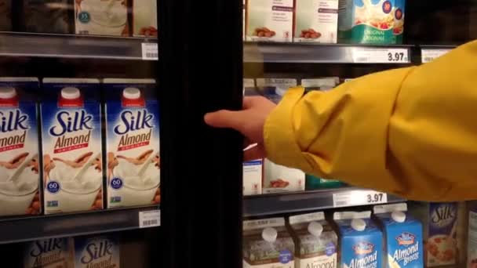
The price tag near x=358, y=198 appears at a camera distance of 141 centimetres.
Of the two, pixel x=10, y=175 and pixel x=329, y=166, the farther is pixel x=10, y=175.
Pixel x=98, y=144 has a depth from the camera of 129 centimetres.
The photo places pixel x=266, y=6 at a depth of 140 centimetres.
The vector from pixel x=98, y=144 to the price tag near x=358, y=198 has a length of 50 centimetres.
